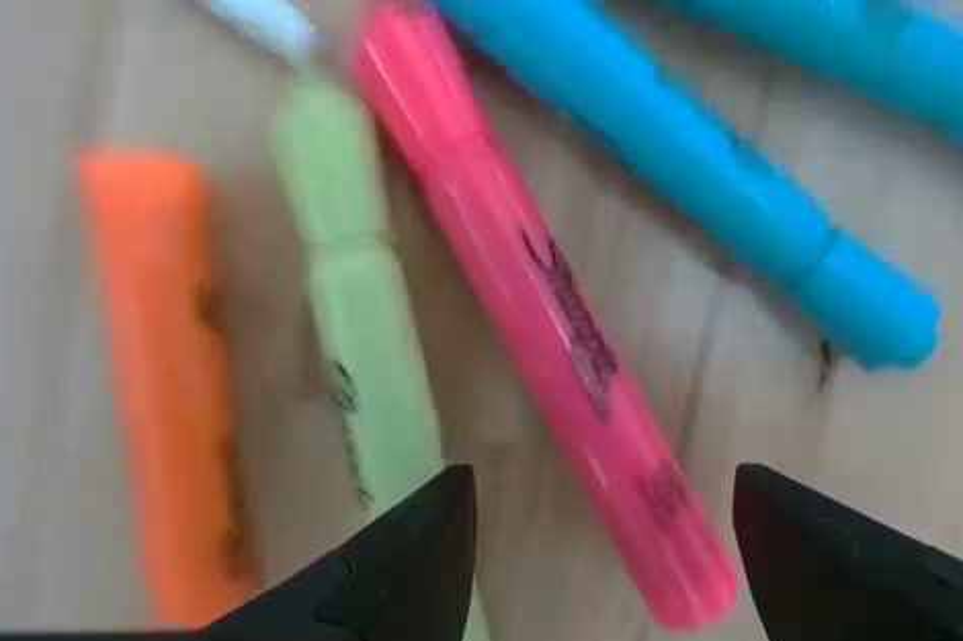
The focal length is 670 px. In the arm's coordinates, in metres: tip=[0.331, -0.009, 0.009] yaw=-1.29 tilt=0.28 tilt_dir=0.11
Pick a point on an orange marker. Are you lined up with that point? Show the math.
Orange marker: pixel (144, 187)
Where the gripper would land: (597, 471)
Error right in the picture ≈ -0.074 m
Error up in the picture ≈ 0.049 m
Picture right, in the arm's axes = (cos(yaw), sin(yaw)) = (cos(-1.29), sin(-1.29)) = (0.277, -0.961)
Picture up, in the arm's axes = (-sin(yaw), cos(yaw)) = (0.961, 0.277)
Move = error right × picture right + error up × picture up = -0.074 × (0.277, -0.961) + 0.049 × (0.961, 0.277) = (0.027, 0.085) m
New position = tip + move = (0.331, -0.009) + (0.027, 0.085) = (0.358, 0.076) m
Distance to move = √(0.027² + 0.085²) = 0.089 m
Lined up (within 0.02 m)? 0.089 ≥ 0.02, so no
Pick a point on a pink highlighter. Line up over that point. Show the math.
Pink highlighter: pixel (408, 72)
Where the gripper would land: (597, 471)
Error right in the picture ≈ -0.032 m
Error up in the picture ≈ 0.069 m
Picture right, in the arm's axes = (cos(yaw), sin(yaw)) = (cos(-1.29), sin(-1.29)) = (0.277, -0.961)
Picture up, in the arm's axes = (-sin(yaw), cos(yaw)) = (0.961, 0.277)
Move = error right × picture right + error up × picture up = -0.032 × (0.277, -0.961) + 0.069 × (0.961, 0.277) = (0.057, 0.050) m
New position = tip + move = (0.331, -0.009) + (0.057, 0.050) = (0.388, 0.041) m
Distance to move = √(0.057² + 0.050²) = 0.076 m
Already lined up (within 0.02 m)? 0.076 ≥ 0.02, so no
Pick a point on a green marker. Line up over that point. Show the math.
Green marker: pixel (326, 154)
Where the gripper would land: (597, 471)
Error right in the picture ≈ -0.047 m
Error up in the picture ≈ 0.055 m
Picture right, in the arm's axes = (cos(yaw), sin(yaw)) = (cos(-1.29), sin(-1.29)) = (0.277, -0.961)
Picture up, in the arm's axes = (-sin(yaw), cos(yaw)) = (0.961, 0.277)
Move = error right × picture right + error up × picture up = -0.047 × (0.277, -0.961) + 0.055 × (0.961, 0.277) = (0.040, 0.060) m
New position = tip + move = (0.331, -0.009) + (0.040, 0.060) = (0.371, 0.051) m
Distance to move = √(0.040² + 0.060²) = 0.072 m
Already lined up (within 0.02 m)? 0.072 ≥ 0.02, so no
